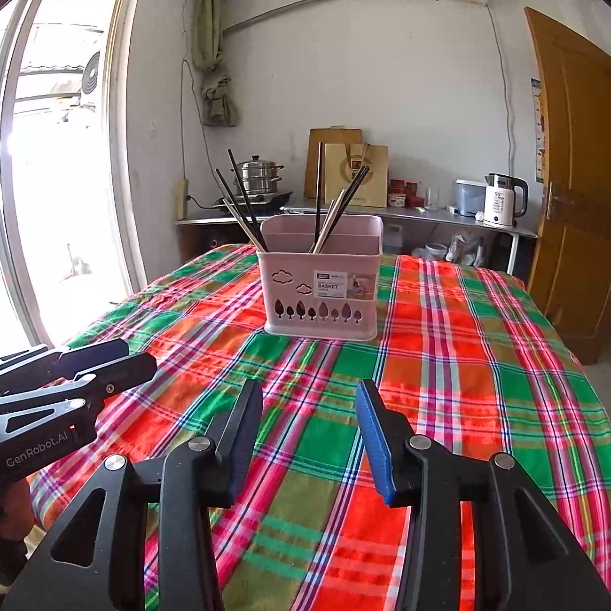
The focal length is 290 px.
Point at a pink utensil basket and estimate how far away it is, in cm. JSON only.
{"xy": [323, 295], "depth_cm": 33.8}
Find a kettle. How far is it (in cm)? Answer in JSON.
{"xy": [500, 213], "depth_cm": 96.9}
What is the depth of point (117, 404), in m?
0.25
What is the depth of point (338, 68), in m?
1.23
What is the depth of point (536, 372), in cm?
26.2
